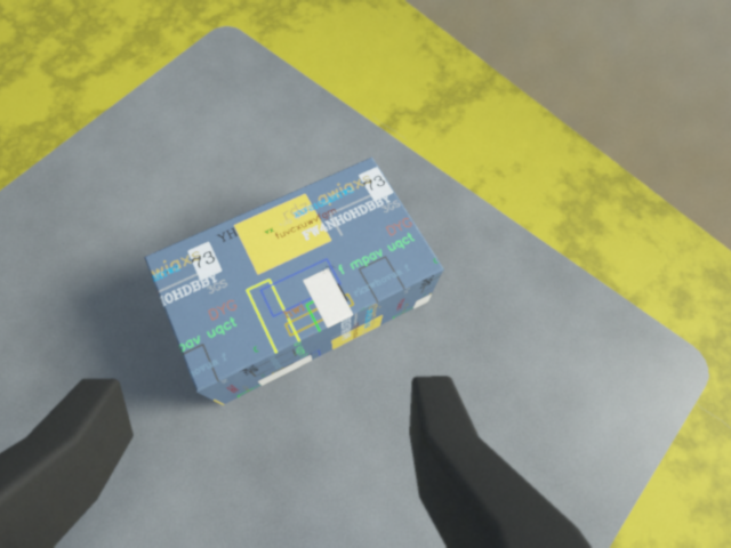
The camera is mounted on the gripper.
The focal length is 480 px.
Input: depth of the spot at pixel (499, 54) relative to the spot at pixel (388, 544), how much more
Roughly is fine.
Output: approx. 53 centimeters
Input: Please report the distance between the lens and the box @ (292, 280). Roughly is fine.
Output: approx. 19 centimeters
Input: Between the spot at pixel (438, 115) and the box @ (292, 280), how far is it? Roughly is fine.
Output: approx. 14 centimeters
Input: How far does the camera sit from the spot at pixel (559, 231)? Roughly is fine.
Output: approx. 25 centimeters
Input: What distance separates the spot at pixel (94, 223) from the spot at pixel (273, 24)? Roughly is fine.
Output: approx. 16 centimeters
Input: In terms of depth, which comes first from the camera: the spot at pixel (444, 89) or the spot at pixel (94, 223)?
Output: the spot at pixel (94, 223)
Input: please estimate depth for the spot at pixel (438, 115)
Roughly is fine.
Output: approx. 28 centimeters
